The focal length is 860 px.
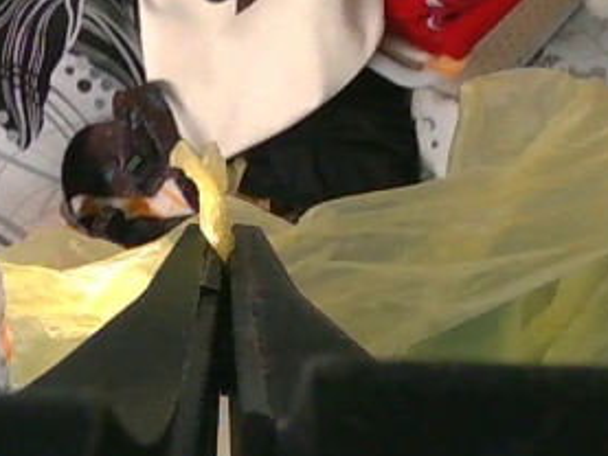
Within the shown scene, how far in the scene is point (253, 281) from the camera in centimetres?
11.1

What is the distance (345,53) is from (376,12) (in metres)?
0.039

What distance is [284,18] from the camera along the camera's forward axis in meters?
0.699

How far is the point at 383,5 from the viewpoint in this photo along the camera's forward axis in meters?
0.650

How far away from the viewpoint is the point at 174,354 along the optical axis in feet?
0.291

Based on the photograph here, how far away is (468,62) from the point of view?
2.067 feet

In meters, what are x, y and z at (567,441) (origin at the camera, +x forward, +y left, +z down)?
(0.035, -0.010, 0.008)

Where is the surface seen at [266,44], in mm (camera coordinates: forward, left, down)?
(732, 33, -160)

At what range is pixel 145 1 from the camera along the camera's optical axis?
80.9 cm

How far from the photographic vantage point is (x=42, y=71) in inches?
32.10

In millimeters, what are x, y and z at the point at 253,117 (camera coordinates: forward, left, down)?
(757, 46, -99)

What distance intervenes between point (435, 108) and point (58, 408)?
2.245 feet

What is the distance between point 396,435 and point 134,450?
0.63 inches

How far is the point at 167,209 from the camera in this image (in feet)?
2.633

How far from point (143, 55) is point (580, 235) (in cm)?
76.5

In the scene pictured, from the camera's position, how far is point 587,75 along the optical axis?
69.2 centimetres

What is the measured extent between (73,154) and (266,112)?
22.5 centimetres

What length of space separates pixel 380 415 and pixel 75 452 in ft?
0.041
